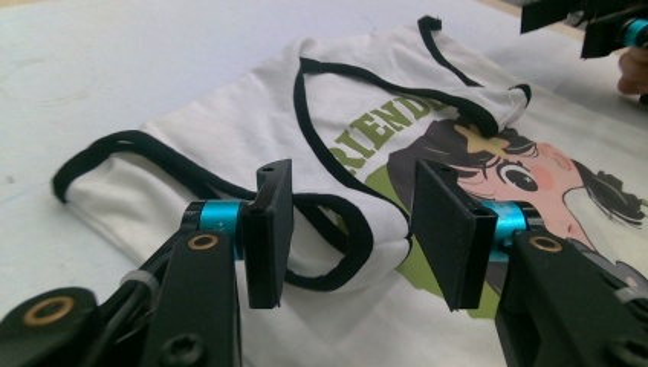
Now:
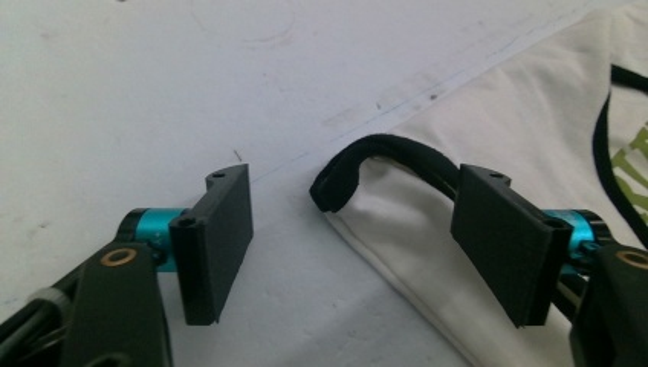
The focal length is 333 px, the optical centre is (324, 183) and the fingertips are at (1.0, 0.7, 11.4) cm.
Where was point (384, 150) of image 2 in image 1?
[123, 146]
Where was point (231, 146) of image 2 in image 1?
[6, 174]
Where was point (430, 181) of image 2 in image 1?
[159, 164]
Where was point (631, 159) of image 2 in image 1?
[354, 136]
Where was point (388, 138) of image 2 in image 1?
[126, 135]
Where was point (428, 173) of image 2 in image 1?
[157, 159]
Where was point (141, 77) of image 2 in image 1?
out of view
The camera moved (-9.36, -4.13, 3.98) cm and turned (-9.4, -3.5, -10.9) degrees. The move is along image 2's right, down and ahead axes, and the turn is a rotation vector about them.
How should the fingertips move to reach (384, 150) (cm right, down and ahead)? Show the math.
Match in image 1: (123, 146)
Lens distortion: small
Without the rotation = (123, 146) rotated by (9.4, 3.5, 10.9) degrees = (158, 55)
Shift in x = 158 - 384 = -226 px
Pixels from centre = 158 - 324 = -166 px
Depth = (focal length * move right - pixels from centre * move ahead) / shift = (333 * (-9.36) - (-166) * 3.98) / (-226) = (-3116.88 - (-660.68)) / (-226) = -2456.2 / (-226) = 10.9 cm
Right of the camera = (x - centre x) * depth / focal length = (384 - 324) * 10.9 / 333 = 2.0 cm
Down from the camera = (y - centre y) * depth / focal length = (150 - 183) * 10.9 / 333 = -1.1 cm
From the fingertips = (right, down, depth) - fingertips = (2.0, -1.1, 10.9) - (1.0, 0.7, 11.4) = (1.0, -1.8, -0.5) cm
Between the fingers? no
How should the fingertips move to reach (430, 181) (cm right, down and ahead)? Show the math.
Match in image 1: (159, 164)
Lens distortion: small
Without the rotation = (159, 164) rotated by (9.4, 3.5, 10.9) degrees = (191, 80)
Shift in x = 191 - 430 = -239 px
Pixels from centre = 191 - 324 = -133 px
Depth = (focal length * move right - pixels from centre * move ahead) / shift = (333 * (-9.36) - (-133) * 3.98) / (-239) = (-3116.88 - (-529.34)) / (-239) = -2587.54 / (-239) = 10.8 cm
Right of the camera = (x - centre x) * depth / focal length = (430 - 324) * 10.8 / 333 = 3.4 cm
Down from the camera = (y - centre y) * depth / focal length = (181 - 183) * 10.8 / 333 = -0.1 cm
From the fingertips = (right, down, depth) - fingertips = (3.4, -0.1, 10.8) - (1.0, 0.7, 11.4) = (2.4, -0.8, -0.6) cm
Between the fingers? maybe
